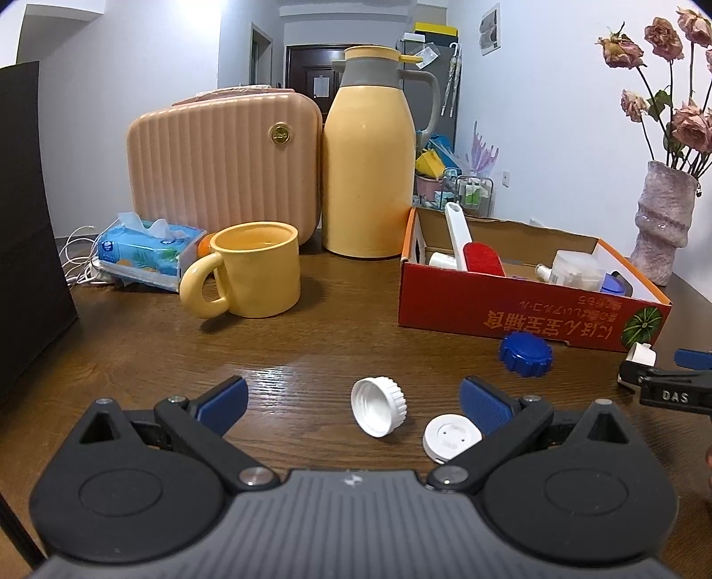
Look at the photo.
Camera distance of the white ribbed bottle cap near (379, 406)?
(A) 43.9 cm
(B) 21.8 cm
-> B
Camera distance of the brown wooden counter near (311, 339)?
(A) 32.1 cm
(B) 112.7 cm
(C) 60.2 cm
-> A
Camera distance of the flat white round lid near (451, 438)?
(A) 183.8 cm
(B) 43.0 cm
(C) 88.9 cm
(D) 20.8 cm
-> D
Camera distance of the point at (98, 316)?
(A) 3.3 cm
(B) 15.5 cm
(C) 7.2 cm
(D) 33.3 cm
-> D
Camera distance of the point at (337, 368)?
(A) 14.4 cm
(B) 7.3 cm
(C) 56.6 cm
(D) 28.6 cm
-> D
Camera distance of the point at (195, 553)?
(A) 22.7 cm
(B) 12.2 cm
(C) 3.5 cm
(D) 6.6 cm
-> C
